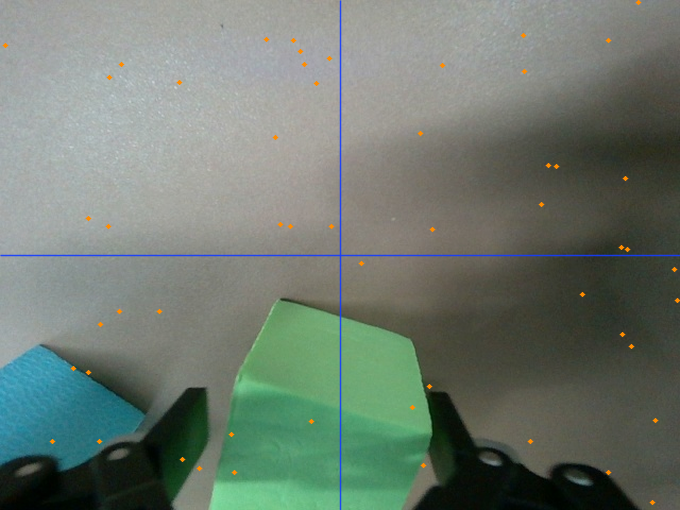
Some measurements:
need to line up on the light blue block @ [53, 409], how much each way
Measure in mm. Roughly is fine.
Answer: You'd go 106 mm left and 2 mm up.
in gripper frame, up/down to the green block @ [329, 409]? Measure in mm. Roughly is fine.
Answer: 25 mm up.
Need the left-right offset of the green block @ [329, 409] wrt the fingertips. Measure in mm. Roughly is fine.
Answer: About 7 mm right.
